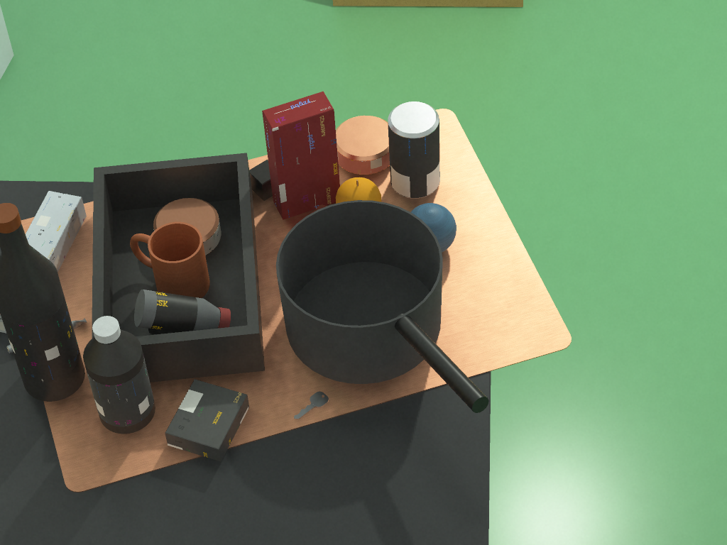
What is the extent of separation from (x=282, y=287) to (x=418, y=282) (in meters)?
0.217

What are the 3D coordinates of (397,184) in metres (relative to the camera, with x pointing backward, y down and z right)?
(-2.259, -0.116, 0.044)

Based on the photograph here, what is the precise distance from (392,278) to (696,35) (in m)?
1.659

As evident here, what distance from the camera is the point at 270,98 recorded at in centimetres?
354.4

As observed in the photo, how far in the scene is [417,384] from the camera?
2074 millimetres

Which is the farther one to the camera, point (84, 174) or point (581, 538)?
point (84, 174)

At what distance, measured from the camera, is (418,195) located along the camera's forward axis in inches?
88.99

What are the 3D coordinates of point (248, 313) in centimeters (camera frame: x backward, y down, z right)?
(-206.1, 4.9, -13.8)

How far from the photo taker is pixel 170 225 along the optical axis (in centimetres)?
214.4

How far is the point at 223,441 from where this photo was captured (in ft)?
6.570

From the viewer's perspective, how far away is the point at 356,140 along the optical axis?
2.294m

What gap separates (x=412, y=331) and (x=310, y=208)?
0.347 m

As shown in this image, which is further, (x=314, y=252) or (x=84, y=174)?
(x=84, y=174)

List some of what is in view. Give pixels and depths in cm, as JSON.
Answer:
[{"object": "can", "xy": [414, 149], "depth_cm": 219.3}, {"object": "bottle", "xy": [177, 313], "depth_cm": 205.8}]

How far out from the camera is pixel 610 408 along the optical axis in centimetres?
301.0

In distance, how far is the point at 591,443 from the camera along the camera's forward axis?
2.963 meters

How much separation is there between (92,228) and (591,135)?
4.751 ft

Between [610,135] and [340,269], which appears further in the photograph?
[610,135]
